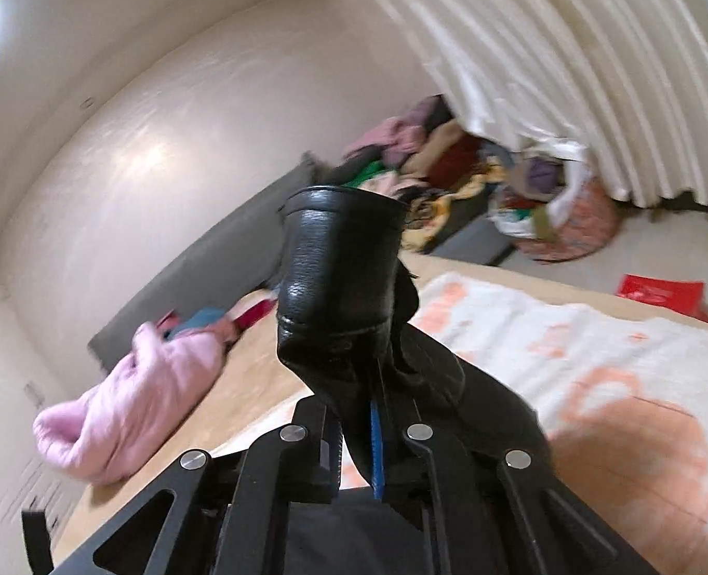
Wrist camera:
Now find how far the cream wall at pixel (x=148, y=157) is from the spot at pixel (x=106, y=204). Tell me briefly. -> Estimated: 1.6 feet.
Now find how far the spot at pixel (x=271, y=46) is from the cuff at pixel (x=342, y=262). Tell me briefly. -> Estimated: 8.9 feet.
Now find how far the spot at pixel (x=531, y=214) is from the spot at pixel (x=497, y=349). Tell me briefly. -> Estimated: 3.3 feet.
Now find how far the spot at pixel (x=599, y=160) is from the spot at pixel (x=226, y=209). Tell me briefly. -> Estimated: 7.2 feet.
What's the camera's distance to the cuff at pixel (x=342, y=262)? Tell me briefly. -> Depth: 0.3 feet.
